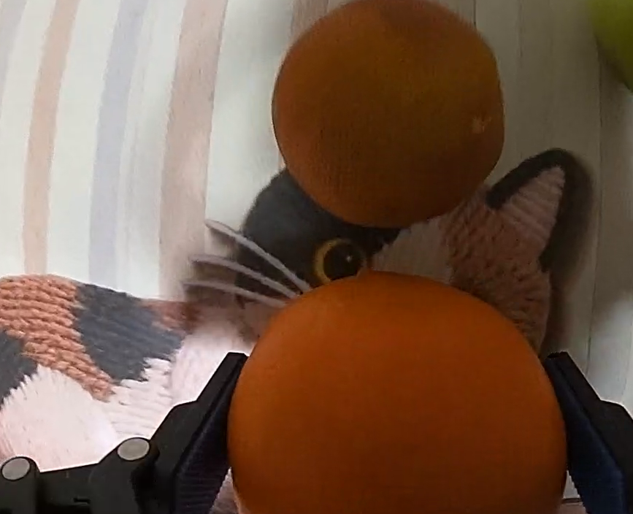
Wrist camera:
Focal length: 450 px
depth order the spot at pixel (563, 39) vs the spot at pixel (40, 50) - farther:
spot at pixel (40, 50)
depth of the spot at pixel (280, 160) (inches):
5.3
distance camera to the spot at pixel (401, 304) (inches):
3.4
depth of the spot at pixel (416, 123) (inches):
3.3
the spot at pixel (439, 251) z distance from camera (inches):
5.2
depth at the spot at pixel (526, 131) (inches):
4.9
